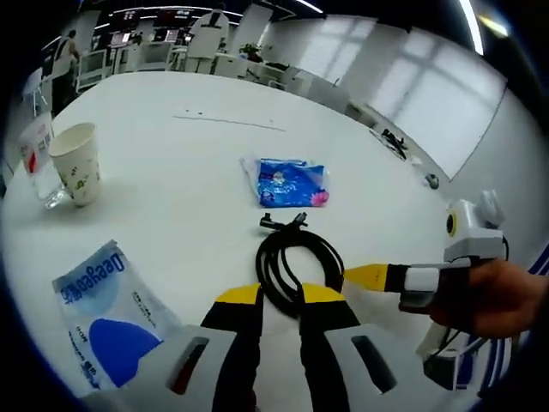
### what depth is point column 207, row 116 at
357mm.

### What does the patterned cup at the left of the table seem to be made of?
Paper

### Give me the depth of the white table located at column 171, row 129.
279mm.

### How far back from the lens is the blue packet located at column 286, row 182?
284mm.

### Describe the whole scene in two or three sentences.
A gripper with yellow-tipped fingers reaches over a white table toward a coiled black cable, while a hand and another yellow-tipped tool appear at the right. Two blue-and-white packages, a patterned cup and a clear bottle also sit on the table. Behind it is an office-like room with desks, chairs, bright windows and ceiling lights.

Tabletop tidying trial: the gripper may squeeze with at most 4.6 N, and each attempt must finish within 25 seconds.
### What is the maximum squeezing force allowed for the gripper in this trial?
The gripper may squeeze with at most 4.6 N.

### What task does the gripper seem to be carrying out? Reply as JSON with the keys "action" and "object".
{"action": "grasping or handling", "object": "coiled black cable"}

